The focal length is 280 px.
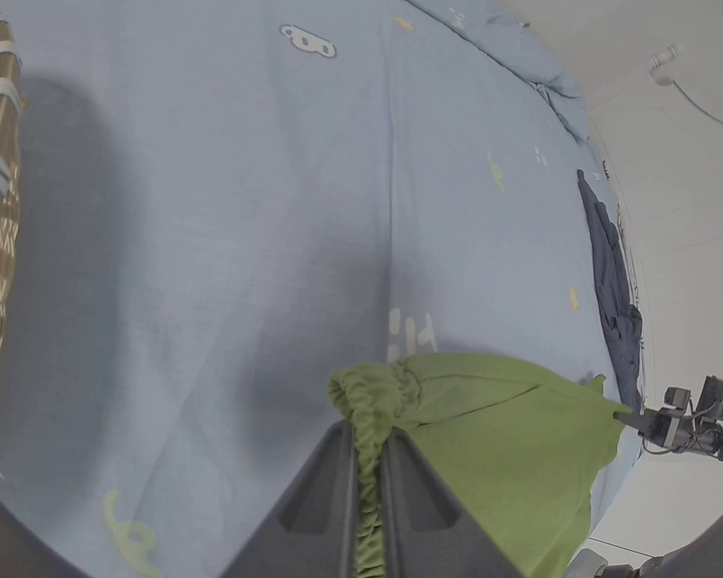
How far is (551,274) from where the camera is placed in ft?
1.004

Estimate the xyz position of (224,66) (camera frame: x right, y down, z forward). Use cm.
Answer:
(-9.2, -14.7, 14.0)

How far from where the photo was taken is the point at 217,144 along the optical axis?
0.132 m

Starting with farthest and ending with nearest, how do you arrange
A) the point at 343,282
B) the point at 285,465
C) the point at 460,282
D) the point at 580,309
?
the point at 580,309 > the point at 460,282 > the point at 343,282 > the point at 285,465

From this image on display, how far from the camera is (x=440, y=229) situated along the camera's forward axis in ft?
0.681

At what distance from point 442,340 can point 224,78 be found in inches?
9.06

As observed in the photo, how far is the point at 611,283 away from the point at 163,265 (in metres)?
0.721

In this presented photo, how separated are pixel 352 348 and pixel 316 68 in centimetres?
20.9

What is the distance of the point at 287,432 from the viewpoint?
12.6cm

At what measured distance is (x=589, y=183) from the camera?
57.3 cm

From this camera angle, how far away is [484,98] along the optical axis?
319mm

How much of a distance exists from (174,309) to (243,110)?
0.405 feet

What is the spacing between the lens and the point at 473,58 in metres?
0.348

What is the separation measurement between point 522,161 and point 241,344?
1.331 feet

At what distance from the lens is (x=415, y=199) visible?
20.0cm

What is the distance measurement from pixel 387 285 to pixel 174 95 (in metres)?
0.176

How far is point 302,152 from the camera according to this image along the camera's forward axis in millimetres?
158

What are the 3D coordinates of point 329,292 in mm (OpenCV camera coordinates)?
(-18, 2, 151)

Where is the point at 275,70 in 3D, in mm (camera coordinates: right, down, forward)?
(-62, -155, 159)

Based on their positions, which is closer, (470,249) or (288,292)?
(288,292)

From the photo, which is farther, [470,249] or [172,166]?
[470,249]

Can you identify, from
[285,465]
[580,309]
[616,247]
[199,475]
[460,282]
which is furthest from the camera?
[616,247]
